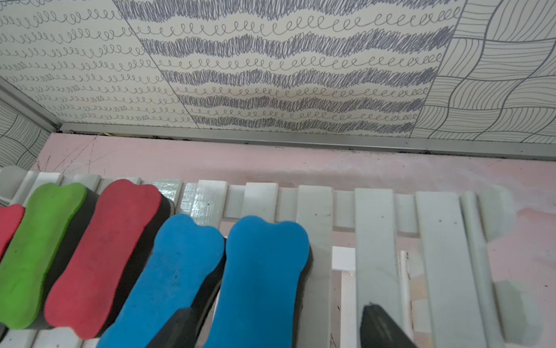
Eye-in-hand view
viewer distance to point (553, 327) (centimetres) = 33
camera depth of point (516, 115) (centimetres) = 40
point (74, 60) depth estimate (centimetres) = 45
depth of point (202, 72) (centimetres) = 43
